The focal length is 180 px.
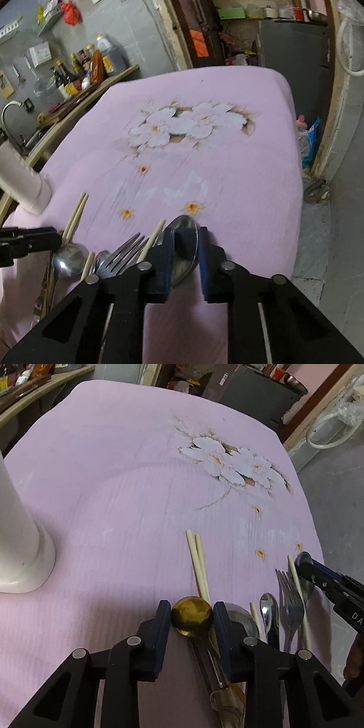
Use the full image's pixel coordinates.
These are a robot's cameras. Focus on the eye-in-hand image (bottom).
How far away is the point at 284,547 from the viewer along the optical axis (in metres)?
0.185

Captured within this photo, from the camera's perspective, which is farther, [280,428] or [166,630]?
[280,428]

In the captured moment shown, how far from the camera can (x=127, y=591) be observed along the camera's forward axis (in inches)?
4.85

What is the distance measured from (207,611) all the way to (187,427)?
0.881ft

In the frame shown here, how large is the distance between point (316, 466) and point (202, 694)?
98.2 cm

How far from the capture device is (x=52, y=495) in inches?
5.44

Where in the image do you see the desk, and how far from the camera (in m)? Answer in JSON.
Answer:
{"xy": [111, 495], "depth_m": 0.153}

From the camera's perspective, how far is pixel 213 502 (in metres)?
0.179

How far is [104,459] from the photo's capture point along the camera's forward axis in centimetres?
17.1

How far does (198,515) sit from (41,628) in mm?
163

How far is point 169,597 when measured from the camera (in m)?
0.129

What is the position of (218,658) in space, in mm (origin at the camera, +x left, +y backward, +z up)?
(-25, -109, -78)

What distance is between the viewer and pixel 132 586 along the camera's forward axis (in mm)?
126

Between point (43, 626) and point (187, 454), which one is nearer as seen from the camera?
point (43, 626)

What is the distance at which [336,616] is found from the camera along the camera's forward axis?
1.493 feet

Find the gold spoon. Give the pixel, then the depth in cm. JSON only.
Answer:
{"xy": [193, 616], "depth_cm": 11.2}

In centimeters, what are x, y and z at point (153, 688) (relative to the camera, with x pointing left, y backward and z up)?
(2.1, -9.5, -9.5)

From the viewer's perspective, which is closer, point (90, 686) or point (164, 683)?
point (90, 686)

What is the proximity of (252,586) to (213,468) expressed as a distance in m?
0.151
